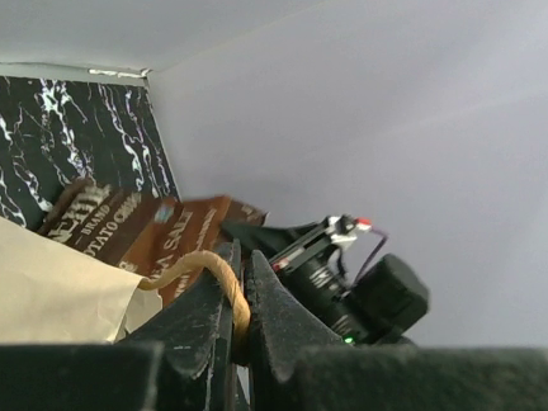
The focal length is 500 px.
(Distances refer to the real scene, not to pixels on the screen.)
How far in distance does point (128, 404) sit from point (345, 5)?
872 millimetres

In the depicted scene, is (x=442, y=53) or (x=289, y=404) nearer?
(x=289, y=404)

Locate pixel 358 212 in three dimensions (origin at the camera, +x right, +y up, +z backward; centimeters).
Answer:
(14.3, -1.1, -86.4)

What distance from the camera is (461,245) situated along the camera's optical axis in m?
0.817

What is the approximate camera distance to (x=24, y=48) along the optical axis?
1.990 ft

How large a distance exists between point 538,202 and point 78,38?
0.710m

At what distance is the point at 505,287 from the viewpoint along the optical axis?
805 mm

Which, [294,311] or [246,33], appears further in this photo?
[246,33]

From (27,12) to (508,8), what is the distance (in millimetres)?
663

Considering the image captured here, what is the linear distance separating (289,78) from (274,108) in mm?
60

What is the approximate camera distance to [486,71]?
765mm

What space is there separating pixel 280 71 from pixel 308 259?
419 millimetres

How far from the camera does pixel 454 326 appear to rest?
0.841 meters

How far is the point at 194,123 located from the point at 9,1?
1.547 ft

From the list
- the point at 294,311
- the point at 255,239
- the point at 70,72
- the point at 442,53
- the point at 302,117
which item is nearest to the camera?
the point at 294,311

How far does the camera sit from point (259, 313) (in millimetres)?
89

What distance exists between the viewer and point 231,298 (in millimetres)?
96

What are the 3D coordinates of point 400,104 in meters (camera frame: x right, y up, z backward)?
(0.205, 0.165, -0.816)

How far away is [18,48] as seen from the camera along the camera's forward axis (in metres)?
0.599

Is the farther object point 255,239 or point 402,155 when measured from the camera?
point 402,155

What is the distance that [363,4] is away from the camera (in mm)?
812

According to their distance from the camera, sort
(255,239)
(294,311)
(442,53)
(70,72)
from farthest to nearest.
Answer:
(442,53) > (70,72) > (255,239) > (294,311)

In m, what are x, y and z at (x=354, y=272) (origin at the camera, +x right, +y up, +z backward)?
(0.139, -0.115, -0.879)
